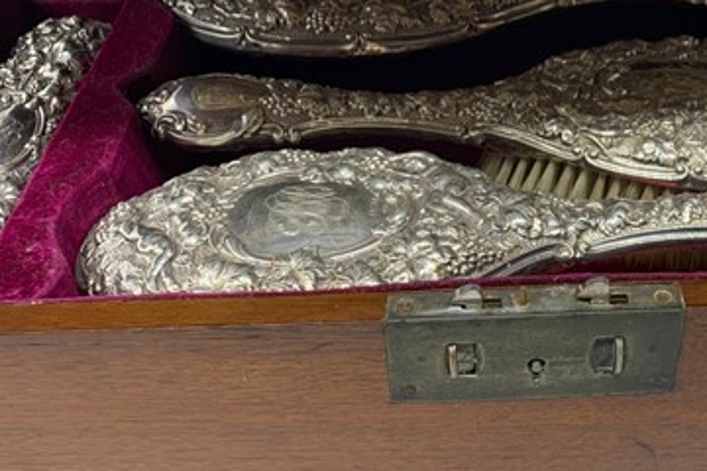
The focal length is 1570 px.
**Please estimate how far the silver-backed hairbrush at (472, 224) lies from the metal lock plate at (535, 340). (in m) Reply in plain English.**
That's roughly 0.066 metres.

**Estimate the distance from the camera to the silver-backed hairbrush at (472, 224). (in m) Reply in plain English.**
Estimated at 0.471 metres.

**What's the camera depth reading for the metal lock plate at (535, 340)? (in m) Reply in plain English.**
The camera is 0.412 metres from the metal lock plate at (535, 340).

